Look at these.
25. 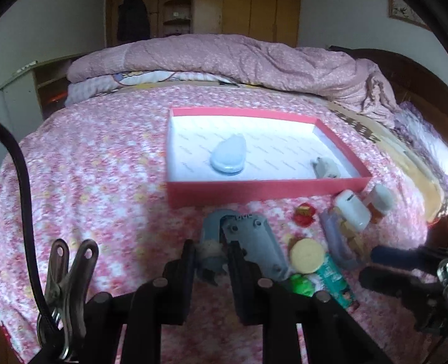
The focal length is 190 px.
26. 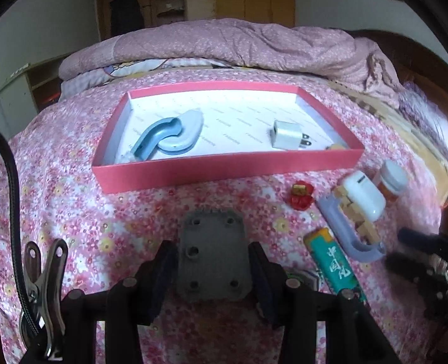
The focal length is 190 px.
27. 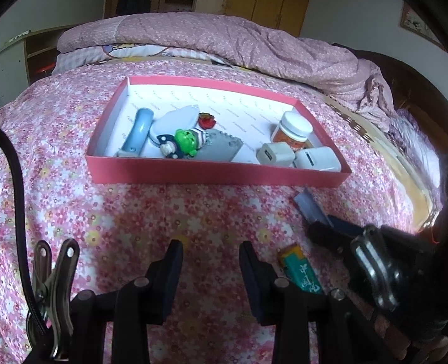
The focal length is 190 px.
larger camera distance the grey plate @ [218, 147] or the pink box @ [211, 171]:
the grey plate
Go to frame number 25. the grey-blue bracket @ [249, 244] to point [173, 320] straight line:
8.5 cm
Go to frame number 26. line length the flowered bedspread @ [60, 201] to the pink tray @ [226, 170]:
16.3 cm
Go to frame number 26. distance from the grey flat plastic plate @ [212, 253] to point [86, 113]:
30.9 cm
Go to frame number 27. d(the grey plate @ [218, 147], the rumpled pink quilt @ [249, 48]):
66.0 cm
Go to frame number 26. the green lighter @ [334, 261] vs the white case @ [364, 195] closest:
the green lighter
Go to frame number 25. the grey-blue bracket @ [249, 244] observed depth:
13.4 cm
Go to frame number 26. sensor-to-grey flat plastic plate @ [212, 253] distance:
11.6 cm
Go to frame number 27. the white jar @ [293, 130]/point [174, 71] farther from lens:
point [174, 71]
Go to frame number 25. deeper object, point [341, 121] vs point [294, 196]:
point [341, 121]
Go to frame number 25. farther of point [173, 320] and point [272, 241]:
point [272, 241]
